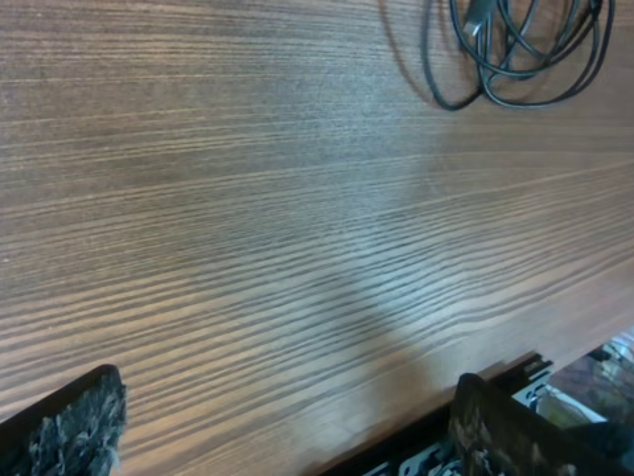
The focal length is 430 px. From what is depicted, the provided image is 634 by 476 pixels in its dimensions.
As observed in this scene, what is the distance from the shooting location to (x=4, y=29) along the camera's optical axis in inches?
5.78

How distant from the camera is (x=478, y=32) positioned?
0.273 metres

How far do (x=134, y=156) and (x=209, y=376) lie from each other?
5.50 inches

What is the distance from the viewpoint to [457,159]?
1.005 ft

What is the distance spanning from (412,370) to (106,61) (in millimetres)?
328

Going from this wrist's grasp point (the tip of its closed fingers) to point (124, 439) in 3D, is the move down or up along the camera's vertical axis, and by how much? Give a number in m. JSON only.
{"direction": "down", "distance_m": 0.082}

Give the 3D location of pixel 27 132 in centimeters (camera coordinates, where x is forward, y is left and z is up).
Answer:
(16.1, 11.4, 4.1)

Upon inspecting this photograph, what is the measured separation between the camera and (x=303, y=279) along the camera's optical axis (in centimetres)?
26.9

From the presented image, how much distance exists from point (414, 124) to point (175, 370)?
0.207 m

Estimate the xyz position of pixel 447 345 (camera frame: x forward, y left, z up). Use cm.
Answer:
(39.2, -11.7, -9.7)

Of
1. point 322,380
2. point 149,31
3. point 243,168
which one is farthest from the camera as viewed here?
point 322,380

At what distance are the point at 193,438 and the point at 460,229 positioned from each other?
243mm

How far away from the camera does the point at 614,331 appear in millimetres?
627

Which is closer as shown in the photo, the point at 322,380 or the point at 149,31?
the point at 149,31

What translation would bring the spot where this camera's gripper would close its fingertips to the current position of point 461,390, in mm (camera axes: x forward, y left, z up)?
(0, -37, 1)

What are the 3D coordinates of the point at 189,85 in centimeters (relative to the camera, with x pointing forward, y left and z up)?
(18.9, 5.7, 6.8)

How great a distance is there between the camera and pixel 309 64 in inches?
8.57

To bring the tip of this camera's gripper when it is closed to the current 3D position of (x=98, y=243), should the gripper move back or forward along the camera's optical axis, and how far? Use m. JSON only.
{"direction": "forward", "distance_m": 0.097}

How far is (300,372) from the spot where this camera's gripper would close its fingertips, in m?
0.212

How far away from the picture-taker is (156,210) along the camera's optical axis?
20.1 centimetres

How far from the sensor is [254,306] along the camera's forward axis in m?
0.255

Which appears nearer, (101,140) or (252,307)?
(101,140)

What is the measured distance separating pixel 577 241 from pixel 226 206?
396mm

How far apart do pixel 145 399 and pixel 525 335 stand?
399 mm

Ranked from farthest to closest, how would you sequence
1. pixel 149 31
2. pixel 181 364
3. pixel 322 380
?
pixel 322 380 → pixel 181 364 → pixel 149 31

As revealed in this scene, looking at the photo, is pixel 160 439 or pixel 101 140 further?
pixel 160 439

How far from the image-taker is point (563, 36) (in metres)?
0.319
